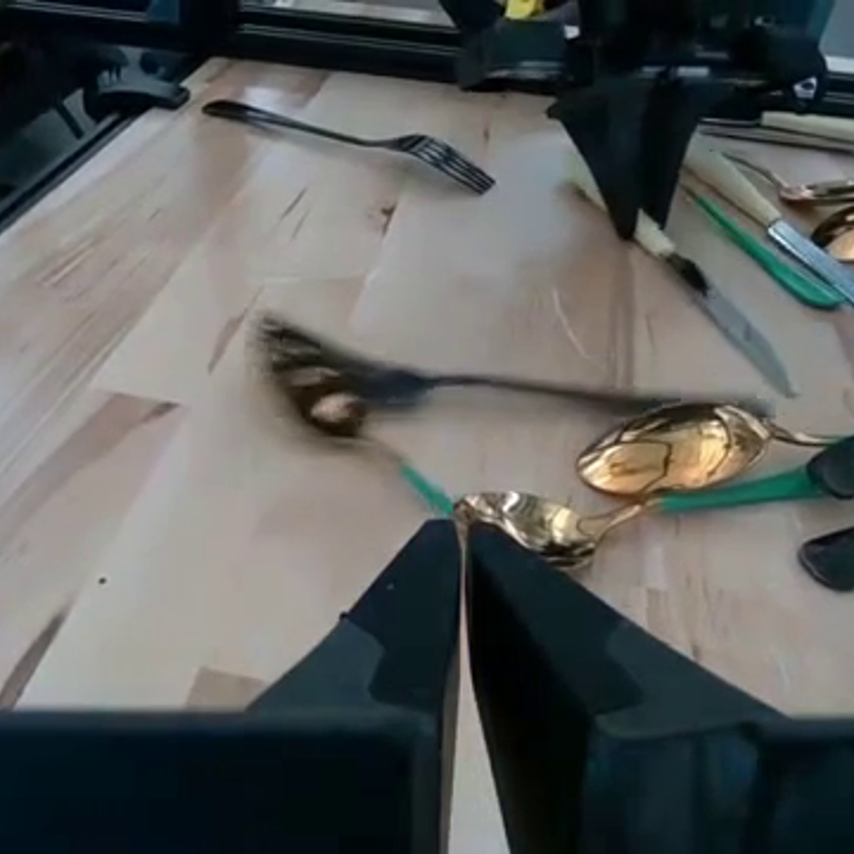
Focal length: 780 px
- Could you tell me how far to the left or right the green handle at column 814, row 295 is from the fingers? Tell me briefly.
- It comes to 0.193 metres right.
- How far forward of the tool tip is the green handle at column 814, row 295, along the tool axis? Tell me briefly.
- 0.276 metres more.
